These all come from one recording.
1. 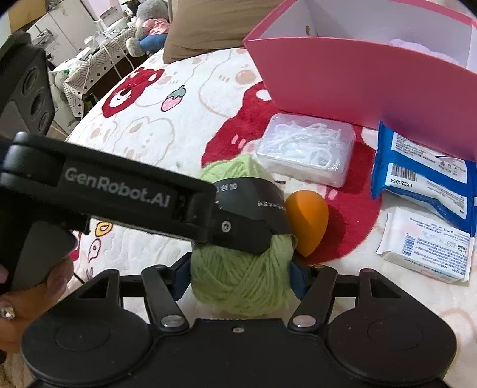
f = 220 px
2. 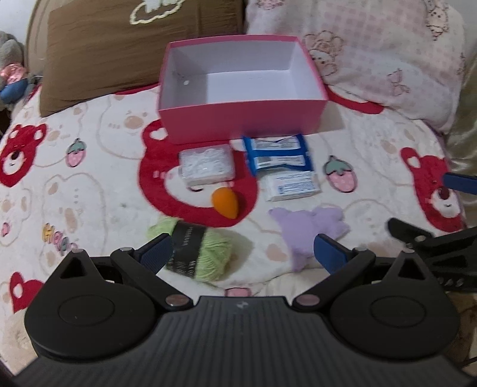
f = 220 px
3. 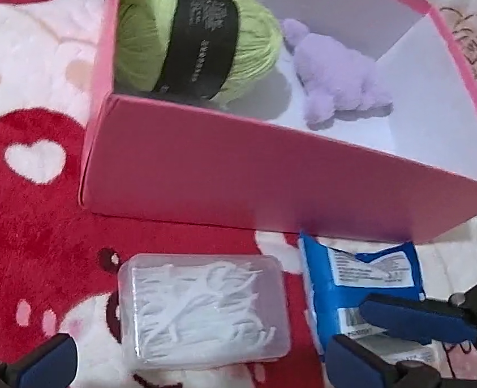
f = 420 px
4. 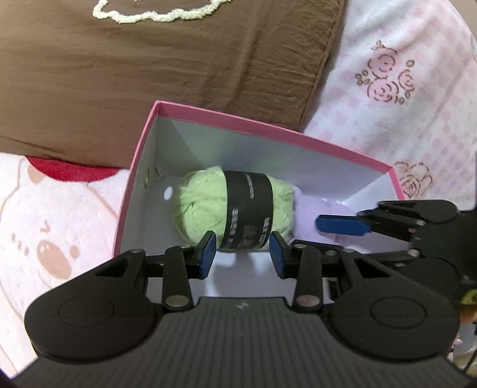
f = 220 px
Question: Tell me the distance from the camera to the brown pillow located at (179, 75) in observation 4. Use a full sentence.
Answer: The image puts the brown pillow located at (179, 75) in observation 4 at a depth of 17.4 cm.

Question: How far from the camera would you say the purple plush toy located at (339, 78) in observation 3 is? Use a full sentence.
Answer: The camera is separated from the purple plush toy located at (339, 78) in observation 3 by 33.8 cm.

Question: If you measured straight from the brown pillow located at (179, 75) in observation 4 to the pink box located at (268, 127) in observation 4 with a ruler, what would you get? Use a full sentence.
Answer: Measured point to point, the brown pillow located at (179, 75) in observation 4 and the pink box located at (268, 127) in observation 4 are 9.1 cm apart.

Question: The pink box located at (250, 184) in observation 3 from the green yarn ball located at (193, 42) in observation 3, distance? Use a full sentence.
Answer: The actual distance between the pink box located at (250, 184) in observation 3 and the green yarn ball located at (193, 42) in observation 3 is close to 9.5 cm.

